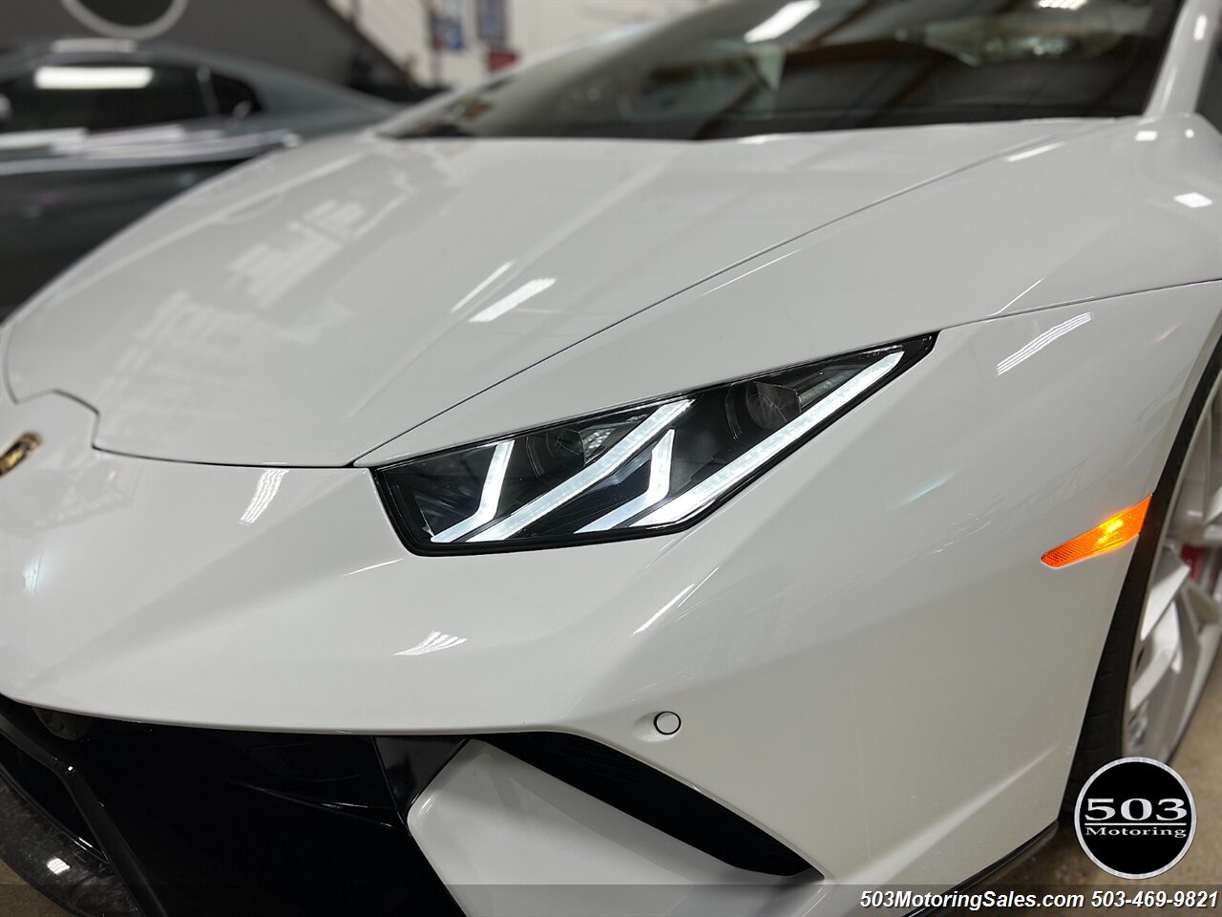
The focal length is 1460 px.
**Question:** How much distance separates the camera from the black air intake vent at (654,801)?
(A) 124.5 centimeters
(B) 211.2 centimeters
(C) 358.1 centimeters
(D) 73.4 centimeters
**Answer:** (A)

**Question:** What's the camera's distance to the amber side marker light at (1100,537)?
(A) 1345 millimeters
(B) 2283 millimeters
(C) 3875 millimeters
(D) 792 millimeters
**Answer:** (A)

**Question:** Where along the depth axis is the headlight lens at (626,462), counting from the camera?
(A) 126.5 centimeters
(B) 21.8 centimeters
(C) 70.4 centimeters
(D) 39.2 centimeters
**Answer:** (A)

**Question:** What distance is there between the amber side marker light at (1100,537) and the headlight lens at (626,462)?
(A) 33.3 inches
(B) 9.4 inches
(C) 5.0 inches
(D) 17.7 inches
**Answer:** (D)

